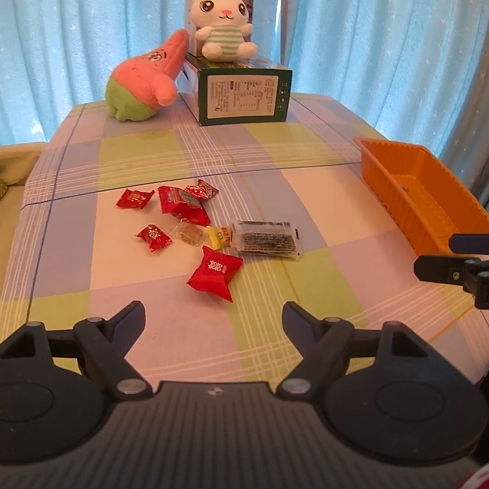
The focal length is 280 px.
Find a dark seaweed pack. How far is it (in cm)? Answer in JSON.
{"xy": [266, 237], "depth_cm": 31.9}
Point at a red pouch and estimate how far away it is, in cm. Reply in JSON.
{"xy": [214, 273], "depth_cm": 28.3}
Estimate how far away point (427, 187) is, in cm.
45.2
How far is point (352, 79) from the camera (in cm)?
77.6
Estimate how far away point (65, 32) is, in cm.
64.6
